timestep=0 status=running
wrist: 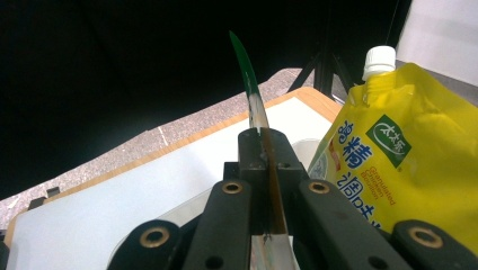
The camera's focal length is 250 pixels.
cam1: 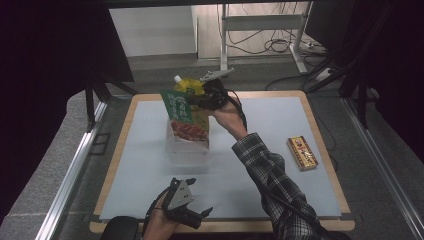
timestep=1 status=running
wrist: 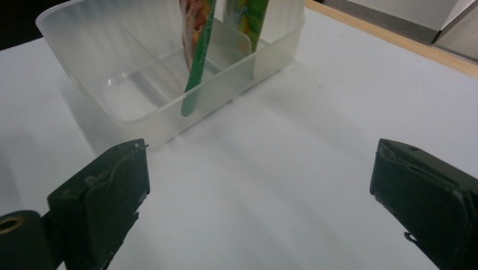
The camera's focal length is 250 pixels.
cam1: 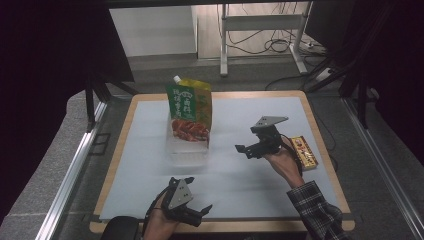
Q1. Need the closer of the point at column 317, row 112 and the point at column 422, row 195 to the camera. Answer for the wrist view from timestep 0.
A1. the point at column 422, row 195

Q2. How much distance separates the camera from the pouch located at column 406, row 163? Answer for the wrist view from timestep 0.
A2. 5.7 inches

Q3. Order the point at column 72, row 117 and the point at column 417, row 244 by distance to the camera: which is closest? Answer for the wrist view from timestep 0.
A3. the point at column 417, row 244

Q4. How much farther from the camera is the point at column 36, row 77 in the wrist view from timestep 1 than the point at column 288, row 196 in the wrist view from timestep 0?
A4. 9.3 inches

